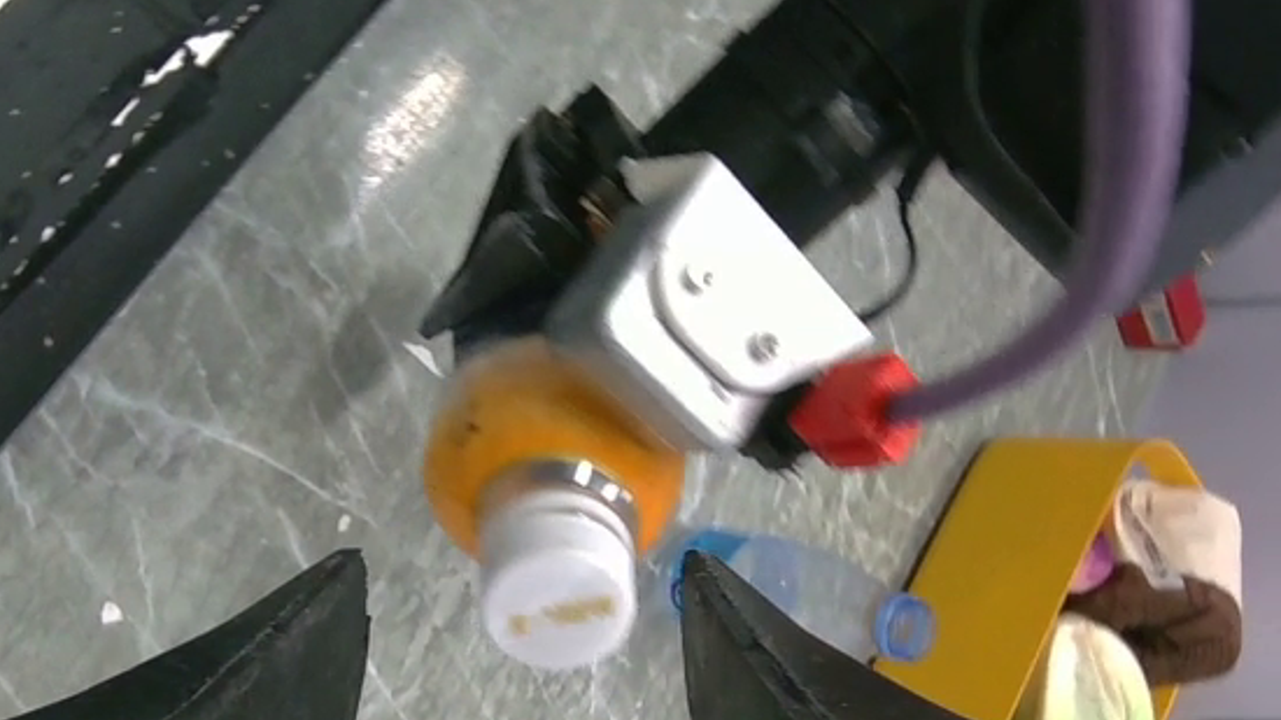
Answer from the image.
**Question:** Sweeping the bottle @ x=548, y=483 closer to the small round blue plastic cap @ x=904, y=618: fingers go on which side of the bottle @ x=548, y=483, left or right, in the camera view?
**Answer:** Left

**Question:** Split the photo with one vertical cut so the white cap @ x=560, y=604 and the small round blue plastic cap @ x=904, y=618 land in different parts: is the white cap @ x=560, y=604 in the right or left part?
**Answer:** Left

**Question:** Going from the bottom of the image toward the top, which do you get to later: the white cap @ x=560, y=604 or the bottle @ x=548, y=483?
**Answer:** The bottle

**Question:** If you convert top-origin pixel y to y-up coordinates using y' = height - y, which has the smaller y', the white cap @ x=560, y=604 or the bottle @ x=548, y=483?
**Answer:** The white cap

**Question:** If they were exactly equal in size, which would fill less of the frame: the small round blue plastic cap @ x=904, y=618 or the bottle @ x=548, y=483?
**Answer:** The small round blue plastic cap

